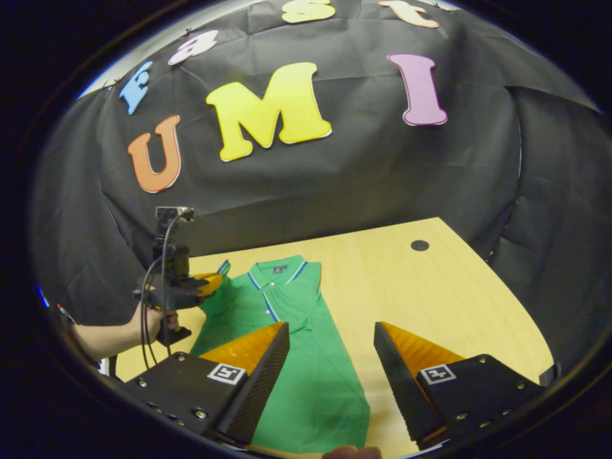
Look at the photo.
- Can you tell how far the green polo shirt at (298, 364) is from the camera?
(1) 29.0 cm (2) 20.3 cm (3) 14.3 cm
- 1
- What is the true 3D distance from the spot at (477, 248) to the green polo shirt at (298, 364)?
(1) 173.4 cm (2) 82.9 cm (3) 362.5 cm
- 2
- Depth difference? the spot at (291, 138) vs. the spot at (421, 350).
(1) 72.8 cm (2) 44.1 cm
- 2
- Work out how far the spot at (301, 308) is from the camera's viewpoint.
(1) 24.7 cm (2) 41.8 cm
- 2
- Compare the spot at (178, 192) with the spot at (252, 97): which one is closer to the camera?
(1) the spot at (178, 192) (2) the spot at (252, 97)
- 2
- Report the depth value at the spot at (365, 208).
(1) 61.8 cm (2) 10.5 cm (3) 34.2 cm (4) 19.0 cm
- 1
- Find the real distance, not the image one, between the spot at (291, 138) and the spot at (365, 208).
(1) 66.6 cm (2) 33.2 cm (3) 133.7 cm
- 2
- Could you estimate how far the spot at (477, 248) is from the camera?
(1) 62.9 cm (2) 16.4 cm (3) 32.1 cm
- 1
